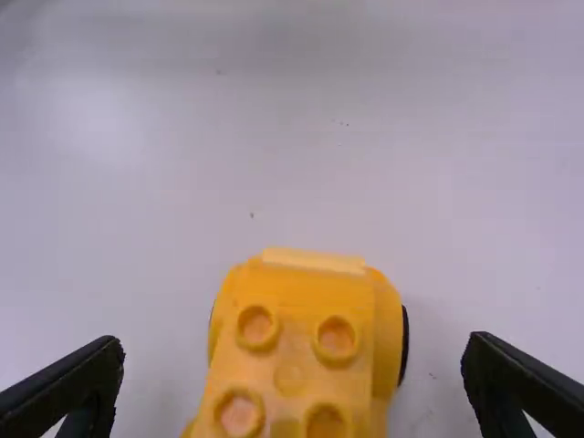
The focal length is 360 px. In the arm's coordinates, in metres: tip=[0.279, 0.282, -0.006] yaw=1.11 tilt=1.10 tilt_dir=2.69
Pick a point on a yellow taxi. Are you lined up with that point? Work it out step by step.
Yellow taxi: pixel (297, 315)
Going straight down, the gripper lands at: (295, 354)
Offset right in the image ≈ 0.002 m
Offset up in the image ≈ 0.003 m
Image right, in the arm's axes = (cos(yaw), sin(yaw)) = (cos(1.11), sin(1.11)) = (0.445, 0.896)
Image up, in the arm's axes = (-sin(yaw), cos(yaw)) = (-0.896, 0.445)
Move = offset right · image right + offset up · image up = 0.002 · (0.445, 0.896) + 0.003 · (-0.896, 0.445) = (-0.002, 0.003) m
New position = tip + move = (0.279, 0.282) + (-0.002, 0.003) = (0.277, 0.285) m
Length of the move = √((-0.002)² + 0.003²) = 0.004 m
Lined up (within 0.02 m)? 0.004 < 0.02, so yes
